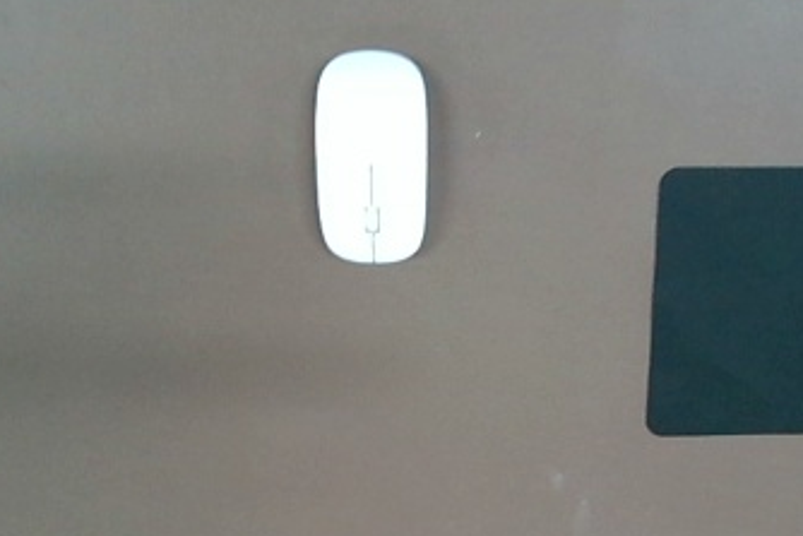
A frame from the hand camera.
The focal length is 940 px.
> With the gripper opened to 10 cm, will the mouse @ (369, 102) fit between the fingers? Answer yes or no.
yes
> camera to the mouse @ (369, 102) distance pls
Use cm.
Looks like 48.3 cm.
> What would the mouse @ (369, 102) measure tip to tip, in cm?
Looks like 11.3 cm.
